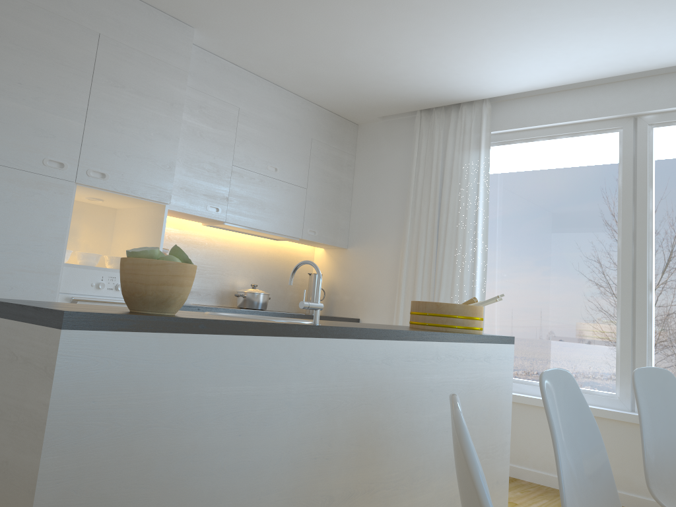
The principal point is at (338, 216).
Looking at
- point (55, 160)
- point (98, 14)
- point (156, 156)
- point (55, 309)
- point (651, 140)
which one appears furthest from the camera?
point (651, 140)

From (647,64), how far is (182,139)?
9.94ft

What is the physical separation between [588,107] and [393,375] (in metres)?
2.78

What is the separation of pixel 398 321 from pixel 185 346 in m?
3.31

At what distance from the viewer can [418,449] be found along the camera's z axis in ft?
7.59

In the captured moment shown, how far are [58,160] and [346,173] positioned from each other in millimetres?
2675

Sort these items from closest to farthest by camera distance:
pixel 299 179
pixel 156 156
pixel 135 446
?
pixel 135 446 → pixel 156 156 → pixel 299 179

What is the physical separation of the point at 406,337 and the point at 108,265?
212 cm

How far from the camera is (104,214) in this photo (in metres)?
3.85

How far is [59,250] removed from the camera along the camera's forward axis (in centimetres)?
304

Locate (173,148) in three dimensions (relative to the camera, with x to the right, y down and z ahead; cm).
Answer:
(-101, -42, 360)

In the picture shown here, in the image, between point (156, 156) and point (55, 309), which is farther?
point (156, 156)

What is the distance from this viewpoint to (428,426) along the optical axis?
2377mm

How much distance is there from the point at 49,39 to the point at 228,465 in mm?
2470

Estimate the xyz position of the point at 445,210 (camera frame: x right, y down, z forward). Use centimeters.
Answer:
(84, -4, 455)

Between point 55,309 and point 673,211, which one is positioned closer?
point 55,309

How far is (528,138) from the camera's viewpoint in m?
4.39

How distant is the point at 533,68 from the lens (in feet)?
12.8

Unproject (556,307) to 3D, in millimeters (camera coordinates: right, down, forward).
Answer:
(1515, 629, 4056)

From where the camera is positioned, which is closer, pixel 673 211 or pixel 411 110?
pixel 673 211

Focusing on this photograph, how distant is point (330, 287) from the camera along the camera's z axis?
17.2 ft

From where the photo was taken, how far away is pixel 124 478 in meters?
1.34

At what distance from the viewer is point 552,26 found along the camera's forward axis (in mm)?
3332
